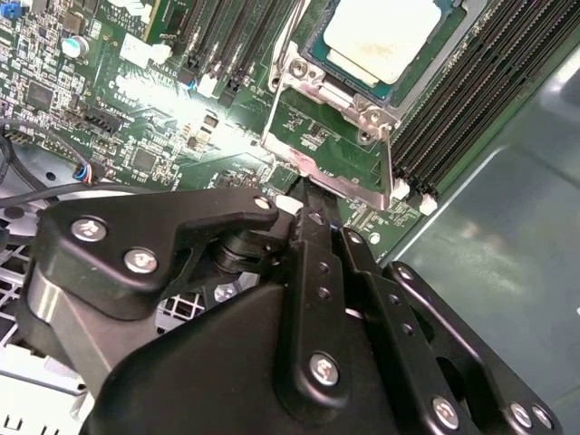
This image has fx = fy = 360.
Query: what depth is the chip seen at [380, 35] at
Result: 0.164m.
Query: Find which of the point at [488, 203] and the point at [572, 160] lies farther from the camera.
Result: The point at [488, 203].
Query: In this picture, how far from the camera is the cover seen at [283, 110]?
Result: 0.189m.
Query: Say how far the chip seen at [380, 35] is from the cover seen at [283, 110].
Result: 0.058m.
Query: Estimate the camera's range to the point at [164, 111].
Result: 0.188m.
